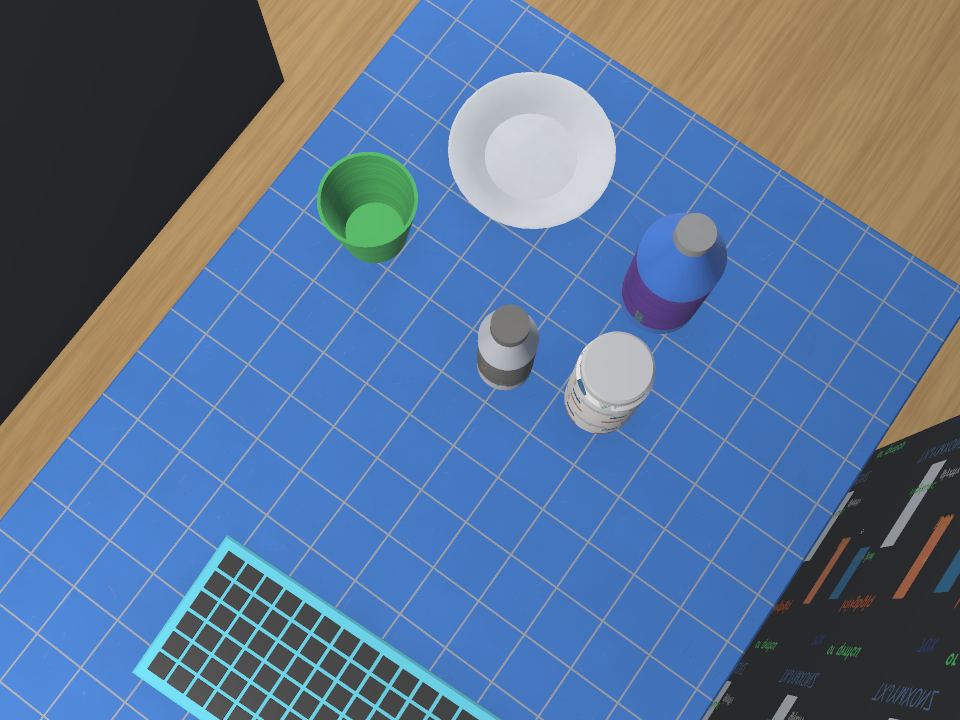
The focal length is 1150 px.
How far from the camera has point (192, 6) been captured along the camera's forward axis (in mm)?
1418

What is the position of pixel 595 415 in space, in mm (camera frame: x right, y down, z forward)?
(91, 44, 902)

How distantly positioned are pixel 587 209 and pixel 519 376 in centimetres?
16.8

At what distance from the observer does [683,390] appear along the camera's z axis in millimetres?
989

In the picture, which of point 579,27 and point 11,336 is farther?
point 579,27

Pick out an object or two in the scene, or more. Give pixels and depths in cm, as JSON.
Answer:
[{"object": "plate", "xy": [532, 150], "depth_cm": 103.2}]

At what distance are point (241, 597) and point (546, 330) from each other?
0.339 metres

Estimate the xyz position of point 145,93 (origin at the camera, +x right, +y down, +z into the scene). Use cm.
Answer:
(-42.1, -33.5, 144.6)

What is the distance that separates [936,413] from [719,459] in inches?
33.06

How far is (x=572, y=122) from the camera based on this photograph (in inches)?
40.72

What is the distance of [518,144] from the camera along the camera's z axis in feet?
3.390

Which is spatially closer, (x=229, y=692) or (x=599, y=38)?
(x=229, y=692)

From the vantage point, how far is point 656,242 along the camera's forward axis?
2.874 ft

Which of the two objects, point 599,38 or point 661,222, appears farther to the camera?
point 599,38

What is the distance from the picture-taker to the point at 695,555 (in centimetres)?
95.8

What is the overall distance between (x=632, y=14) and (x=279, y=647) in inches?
49.17

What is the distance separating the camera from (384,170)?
38.00 inches

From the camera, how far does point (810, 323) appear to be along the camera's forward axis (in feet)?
3.292
